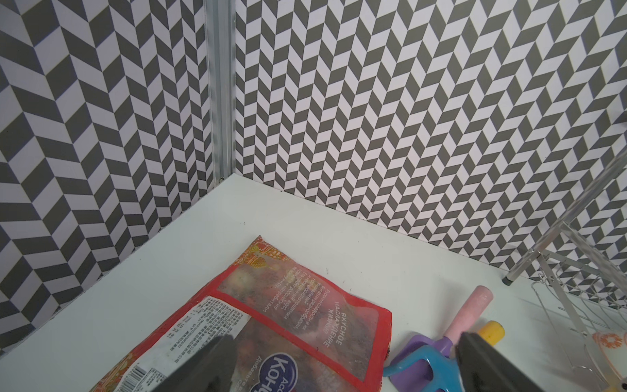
Looking at the red snack packet seen at x=301, y=329 and the surface at x=440, y=39, what sits nearer the lens is the red snack packet seen at x=301, y=329.
The distance separating the red snack packet seen at x=301, y=329 and the surface at x=181, y=246 is roughly 226 mm.
Of the surface at x=355, y=378 and the surface at x=148, y=277, nearest the camera position is the surface at x=355, y=378.
Measured from the camera, the surface at x=299, y=141 is 482 mm away.
The surface at x=584, y=81 lies at roughly 318 mm from the camera.
The estimated depth of the surface at x=135, y=12 from the camera is 305 mm.
